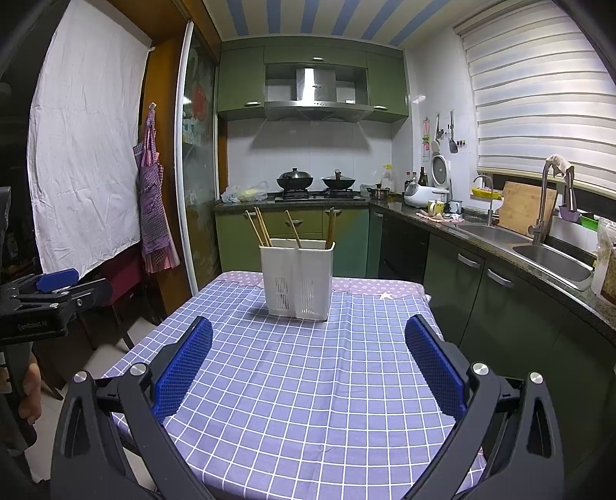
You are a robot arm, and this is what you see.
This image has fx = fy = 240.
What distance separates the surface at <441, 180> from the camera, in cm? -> 154 centimetres
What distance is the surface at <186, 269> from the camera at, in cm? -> 139 centimetres
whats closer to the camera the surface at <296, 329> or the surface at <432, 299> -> the surface at <296, 329>
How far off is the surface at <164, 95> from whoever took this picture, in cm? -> 103 centimetres
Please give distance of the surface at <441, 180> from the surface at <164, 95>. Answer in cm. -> 202 centimetres
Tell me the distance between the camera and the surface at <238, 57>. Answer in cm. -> 150 centimetres
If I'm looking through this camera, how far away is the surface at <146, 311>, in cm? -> 155 centimetres
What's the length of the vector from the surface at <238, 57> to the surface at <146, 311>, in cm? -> 231 centimetres
